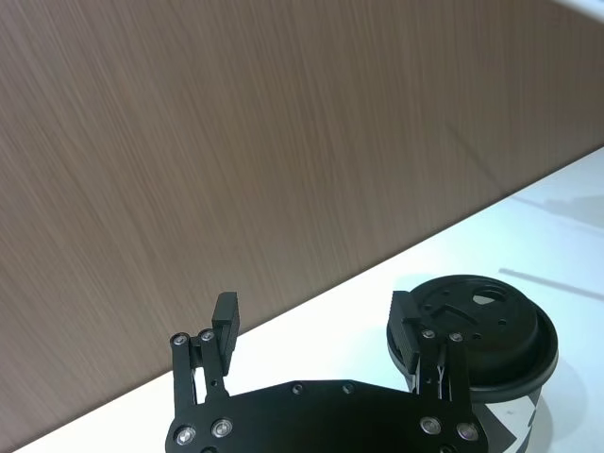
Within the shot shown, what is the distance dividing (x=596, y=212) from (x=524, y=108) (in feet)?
0.55

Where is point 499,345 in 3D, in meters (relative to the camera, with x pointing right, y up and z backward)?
(0.098, -0.058, -0.182)

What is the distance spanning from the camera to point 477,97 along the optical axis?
1.521 feet

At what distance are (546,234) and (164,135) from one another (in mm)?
428

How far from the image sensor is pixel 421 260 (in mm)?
451

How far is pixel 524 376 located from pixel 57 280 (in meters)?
0.35

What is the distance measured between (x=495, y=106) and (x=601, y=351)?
12.81 inches

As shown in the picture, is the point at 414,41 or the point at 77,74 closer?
the point at 77,74

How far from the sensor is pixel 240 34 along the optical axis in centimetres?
32.3

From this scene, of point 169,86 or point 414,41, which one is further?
point 414,41

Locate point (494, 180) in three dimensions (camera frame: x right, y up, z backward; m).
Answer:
(0.275, 0.068, -0.524)

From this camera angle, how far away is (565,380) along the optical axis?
266mm

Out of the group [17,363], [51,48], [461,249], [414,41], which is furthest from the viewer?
[461,249]

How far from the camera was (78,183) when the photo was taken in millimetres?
304

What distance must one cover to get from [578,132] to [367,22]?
42.2 centimetres

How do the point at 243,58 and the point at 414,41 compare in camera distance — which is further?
the point at 414,41

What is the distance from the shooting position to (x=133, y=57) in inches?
11.59

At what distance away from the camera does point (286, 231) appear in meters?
0.40

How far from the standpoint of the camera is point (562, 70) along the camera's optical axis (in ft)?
1.69

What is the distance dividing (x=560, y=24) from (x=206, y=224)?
0.53m

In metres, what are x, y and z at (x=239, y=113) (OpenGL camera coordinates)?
(-0.057, 0.106, -0.343)

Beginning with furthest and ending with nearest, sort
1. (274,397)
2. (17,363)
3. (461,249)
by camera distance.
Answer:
(461,249) → (17,363) → (274,397)

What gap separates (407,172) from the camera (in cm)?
45.0
